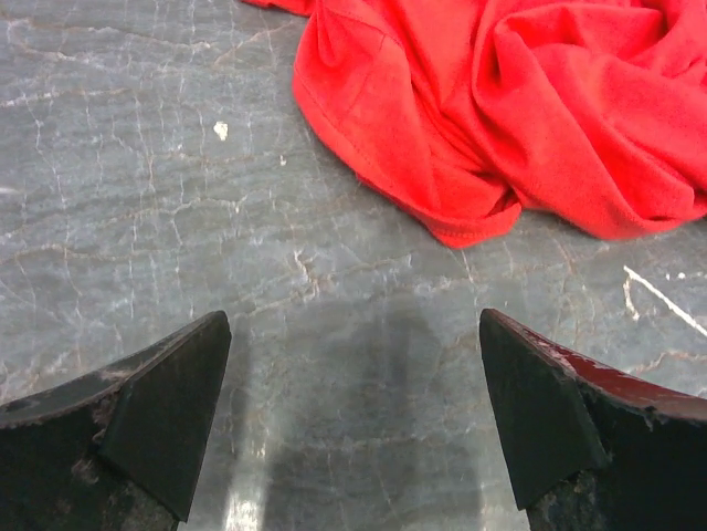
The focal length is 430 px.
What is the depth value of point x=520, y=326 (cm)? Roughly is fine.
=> ~13 cm
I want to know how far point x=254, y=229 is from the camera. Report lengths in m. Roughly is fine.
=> ~0.19 m
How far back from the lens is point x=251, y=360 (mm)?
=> ~167 mm
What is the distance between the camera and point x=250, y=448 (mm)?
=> ~155 mm
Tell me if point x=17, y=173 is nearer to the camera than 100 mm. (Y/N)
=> N
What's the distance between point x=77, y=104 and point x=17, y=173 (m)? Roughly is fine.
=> ~0.04 m
